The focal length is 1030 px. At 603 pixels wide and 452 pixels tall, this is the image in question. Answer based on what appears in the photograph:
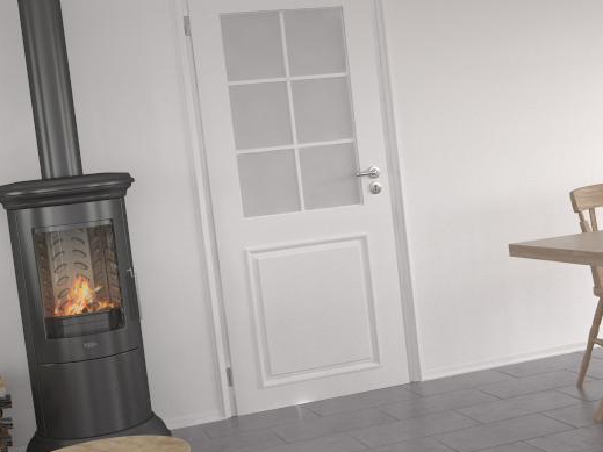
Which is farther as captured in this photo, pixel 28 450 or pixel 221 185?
pixel 221 185

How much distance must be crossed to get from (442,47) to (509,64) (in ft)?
1.25

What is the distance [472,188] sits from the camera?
514 cm

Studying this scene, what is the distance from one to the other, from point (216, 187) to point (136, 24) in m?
0.80

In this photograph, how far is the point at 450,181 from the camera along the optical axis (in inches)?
201

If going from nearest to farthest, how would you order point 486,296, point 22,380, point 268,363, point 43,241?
point 43,241 → point 22,380 → point 268,363 → point 486,296

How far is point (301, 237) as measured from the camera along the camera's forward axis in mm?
4883

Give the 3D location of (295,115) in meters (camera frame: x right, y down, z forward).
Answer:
(-0.03, -0.52, 4.88)

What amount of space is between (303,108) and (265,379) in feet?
4.23

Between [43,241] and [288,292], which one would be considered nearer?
[43,241]

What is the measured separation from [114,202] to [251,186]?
2.93ft

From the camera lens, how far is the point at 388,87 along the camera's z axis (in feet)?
16.4

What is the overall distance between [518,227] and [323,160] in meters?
1.09

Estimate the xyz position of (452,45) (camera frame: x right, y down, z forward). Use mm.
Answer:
(747, -889, 5080)

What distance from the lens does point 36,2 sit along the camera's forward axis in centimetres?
406

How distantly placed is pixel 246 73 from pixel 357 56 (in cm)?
55

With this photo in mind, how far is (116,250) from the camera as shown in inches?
161

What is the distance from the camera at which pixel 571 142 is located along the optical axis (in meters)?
5.30

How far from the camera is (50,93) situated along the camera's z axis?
4.08 metres

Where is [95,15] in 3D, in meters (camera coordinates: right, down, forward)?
(-0.89, -0.92, 4.57)

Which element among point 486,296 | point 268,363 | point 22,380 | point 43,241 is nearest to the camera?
point 43,241

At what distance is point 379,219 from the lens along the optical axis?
16.4ft

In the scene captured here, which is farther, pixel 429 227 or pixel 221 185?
pixel 429 227
